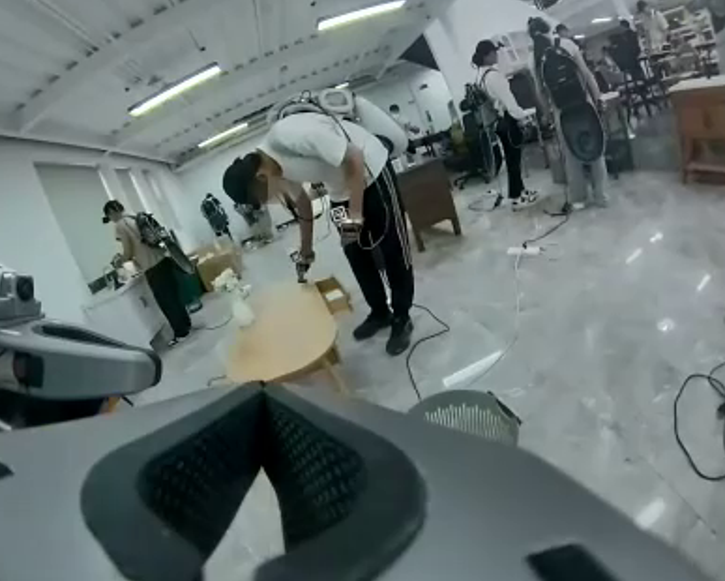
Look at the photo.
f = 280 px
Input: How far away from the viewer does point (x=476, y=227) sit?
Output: About 277 centimetres.
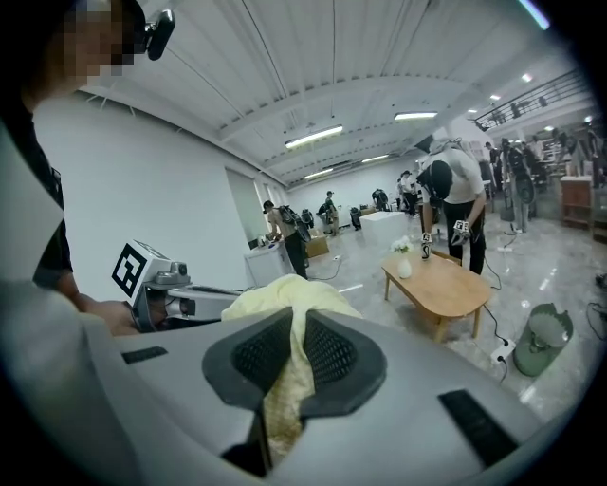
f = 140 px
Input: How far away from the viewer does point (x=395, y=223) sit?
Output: About 283 centimetres.
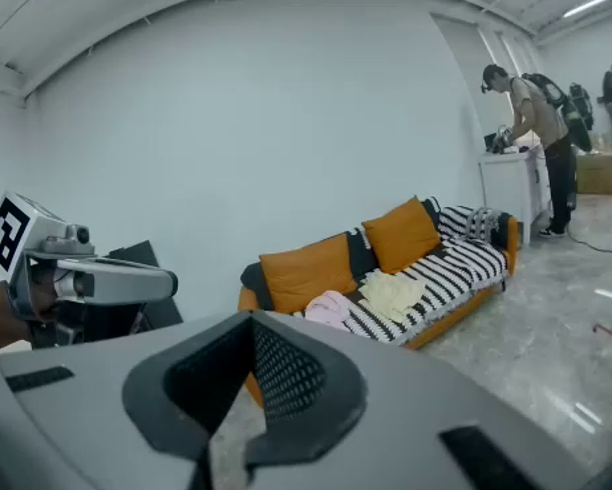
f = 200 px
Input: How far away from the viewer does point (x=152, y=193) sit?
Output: About 104 centimetres.
